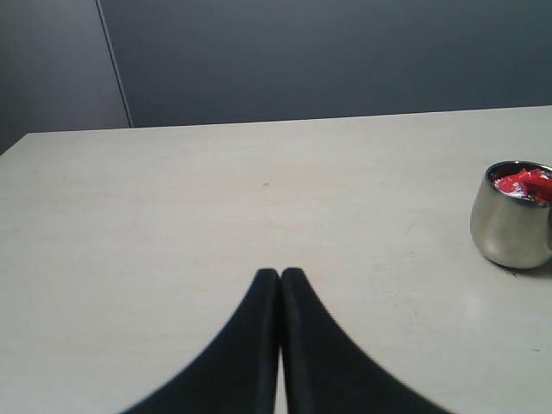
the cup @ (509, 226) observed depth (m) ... 0.371
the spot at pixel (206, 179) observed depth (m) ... 0.568
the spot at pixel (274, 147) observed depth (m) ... 0.638
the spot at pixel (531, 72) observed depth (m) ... 0.940
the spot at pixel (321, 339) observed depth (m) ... 0.080
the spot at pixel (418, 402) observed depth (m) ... 0.059
